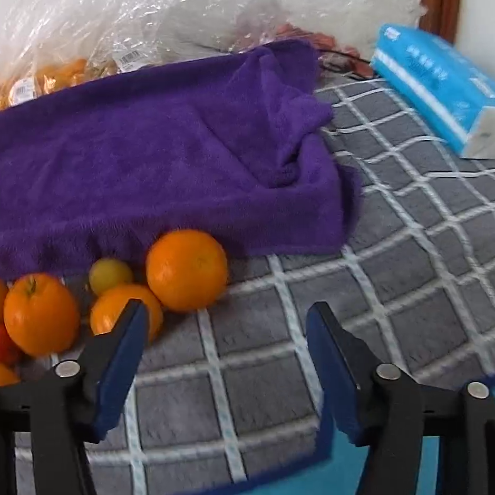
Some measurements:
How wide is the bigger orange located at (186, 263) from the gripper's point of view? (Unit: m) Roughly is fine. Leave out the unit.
0.04
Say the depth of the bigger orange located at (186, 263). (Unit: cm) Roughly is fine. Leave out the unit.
15
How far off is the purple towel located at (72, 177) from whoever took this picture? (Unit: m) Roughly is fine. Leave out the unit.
0.24
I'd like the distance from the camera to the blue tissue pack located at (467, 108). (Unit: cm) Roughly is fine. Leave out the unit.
18
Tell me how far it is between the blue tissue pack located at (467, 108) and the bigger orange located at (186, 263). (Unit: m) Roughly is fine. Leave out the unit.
0.23
